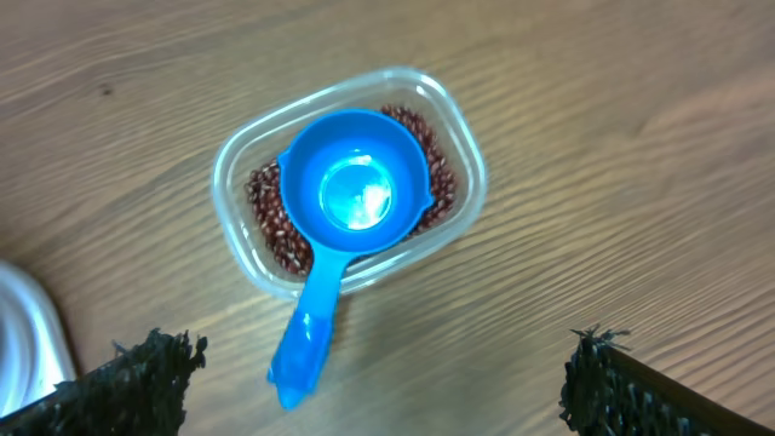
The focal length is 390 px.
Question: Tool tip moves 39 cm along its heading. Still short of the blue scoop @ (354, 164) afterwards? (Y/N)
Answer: N

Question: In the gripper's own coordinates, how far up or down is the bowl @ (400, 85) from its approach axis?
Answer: 4.3 cm up

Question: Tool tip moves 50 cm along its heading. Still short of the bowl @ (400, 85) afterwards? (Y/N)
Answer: N

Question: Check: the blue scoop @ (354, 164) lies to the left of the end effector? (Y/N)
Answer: Y

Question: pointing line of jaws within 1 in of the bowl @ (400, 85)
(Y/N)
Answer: N

